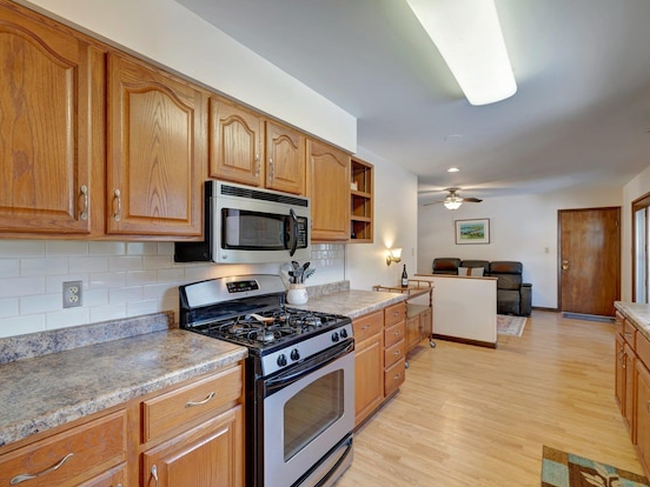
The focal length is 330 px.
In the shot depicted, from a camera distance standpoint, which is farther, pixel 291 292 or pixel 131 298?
pixel 291 292

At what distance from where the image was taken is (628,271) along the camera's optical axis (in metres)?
5.51

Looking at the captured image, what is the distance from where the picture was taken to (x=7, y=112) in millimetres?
1023

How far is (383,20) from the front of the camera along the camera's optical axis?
156cm

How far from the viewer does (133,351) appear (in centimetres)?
135

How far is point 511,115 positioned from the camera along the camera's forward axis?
2659 millimetres

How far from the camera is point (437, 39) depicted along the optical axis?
5.18 feet

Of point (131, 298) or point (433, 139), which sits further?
point (433, 139)

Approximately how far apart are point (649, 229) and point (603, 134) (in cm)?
259

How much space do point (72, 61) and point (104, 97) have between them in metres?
0.14

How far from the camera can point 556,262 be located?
6532mm

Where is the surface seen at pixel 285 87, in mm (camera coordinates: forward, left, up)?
(2059, 250, 979)

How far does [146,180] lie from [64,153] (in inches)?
11.6

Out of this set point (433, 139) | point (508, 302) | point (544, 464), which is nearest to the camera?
point (544, 464)

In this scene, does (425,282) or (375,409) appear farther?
(425,282)

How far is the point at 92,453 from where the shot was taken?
943 millimetres

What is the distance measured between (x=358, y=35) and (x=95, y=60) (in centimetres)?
119

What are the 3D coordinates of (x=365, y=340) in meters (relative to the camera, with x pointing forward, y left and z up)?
(2.33, -0.29, -0.69)

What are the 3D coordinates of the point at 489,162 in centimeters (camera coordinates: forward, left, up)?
(415, -205, 101)

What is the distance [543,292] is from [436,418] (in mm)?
5404

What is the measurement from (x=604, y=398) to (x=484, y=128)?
2577 millimetres

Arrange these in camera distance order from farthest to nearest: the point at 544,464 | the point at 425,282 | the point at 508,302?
1. the point at 508,302
2. the point at 425,282
3. the point at 544,464

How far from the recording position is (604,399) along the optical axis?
2886mm
